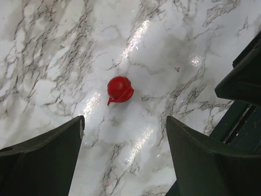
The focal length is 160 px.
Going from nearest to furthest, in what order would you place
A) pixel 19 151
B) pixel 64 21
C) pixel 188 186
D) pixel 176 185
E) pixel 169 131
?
pixel 19 151 < pixel 188 186 < pixel 169 131 < pixel 64 21 < pixel 176 185

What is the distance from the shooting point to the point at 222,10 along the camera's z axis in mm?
253

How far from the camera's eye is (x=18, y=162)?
65 millimetres

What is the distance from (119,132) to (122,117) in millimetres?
25

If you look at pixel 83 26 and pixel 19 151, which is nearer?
pixel 19 151

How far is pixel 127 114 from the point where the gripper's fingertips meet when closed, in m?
0.107

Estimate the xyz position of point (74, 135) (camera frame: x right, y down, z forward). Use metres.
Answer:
(-0.045, 0.028, 0.127)

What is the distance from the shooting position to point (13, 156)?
0.208 feet

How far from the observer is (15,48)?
0.242 metres

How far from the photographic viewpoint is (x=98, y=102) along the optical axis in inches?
9.93

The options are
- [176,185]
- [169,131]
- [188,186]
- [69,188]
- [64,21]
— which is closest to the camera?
[188,186]

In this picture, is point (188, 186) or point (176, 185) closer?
point (188, 186)

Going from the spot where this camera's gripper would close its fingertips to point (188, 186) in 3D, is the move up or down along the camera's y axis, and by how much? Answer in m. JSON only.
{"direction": "down", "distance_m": 0.032}

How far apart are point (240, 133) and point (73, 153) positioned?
0.273m

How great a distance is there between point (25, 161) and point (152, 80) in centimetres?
21.0

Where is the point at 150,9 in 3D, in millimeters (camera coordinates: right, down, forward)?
(30, -141, 248)

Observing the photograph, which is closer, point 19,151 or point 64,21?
point 19,151

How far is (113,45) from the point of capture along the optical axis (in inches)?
9.79

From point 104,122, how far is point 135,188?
121 mm

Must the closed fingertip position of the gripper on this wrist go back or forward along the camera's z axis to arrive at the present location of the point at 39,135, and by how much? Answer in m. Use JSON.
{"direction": "back", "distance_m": 0.051}

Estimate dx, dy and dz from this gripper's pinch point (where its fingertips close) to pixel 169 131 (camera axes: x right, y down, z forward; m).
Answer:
(0.040, 0.009, -0.008)

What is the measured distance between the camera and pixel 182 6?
25.0 centimetres

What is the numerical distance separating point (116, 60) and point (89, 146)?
14.4 centimetres

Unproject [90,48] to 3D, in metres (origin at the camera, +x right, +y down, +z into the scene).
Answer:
(-0.064, -0.079, 0.247)

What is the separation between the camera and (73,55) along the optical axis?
24.7 centimetres

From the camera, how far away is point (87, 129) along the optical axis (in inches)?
10.00

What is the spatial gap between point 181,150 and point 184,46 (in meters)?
0.196
